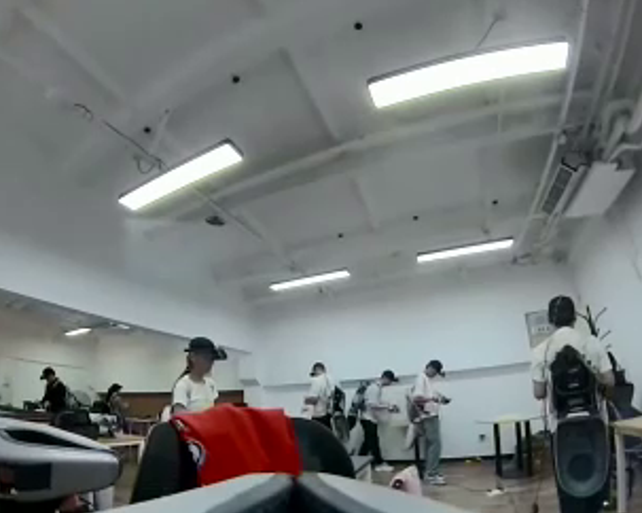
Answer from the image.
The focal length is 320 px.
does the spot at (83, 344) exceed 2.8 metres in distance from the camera Yes
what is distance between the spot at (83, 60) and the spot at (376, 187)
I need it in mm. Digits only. 3300
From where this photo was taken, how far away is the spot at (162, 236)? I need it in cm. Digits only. 457.7
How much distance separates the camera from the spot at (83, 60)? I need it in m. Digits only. 2.173
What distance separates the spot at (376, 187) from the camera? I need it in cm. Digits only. 396.4
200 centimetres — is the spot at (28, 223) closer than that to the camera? No
